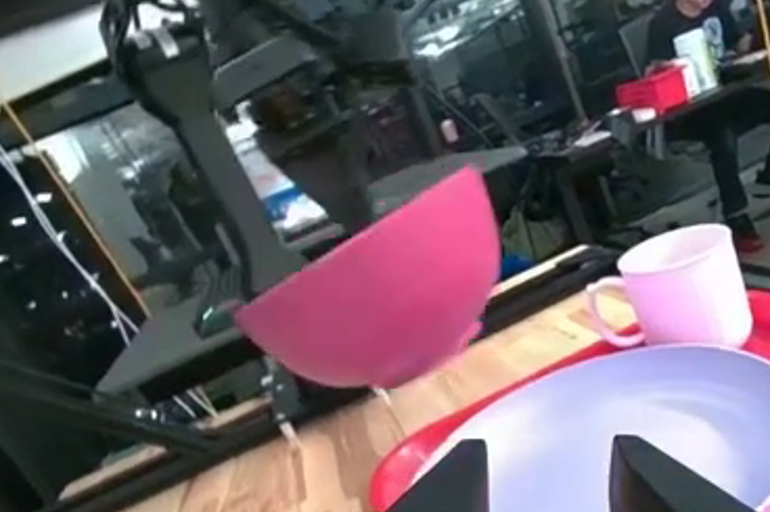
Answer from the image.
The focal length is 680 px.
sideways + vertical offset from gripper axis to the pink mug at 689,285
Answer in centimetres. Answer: right 14.1; down 7.5
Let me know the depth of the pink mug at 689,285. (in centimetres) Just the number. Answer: 49.4
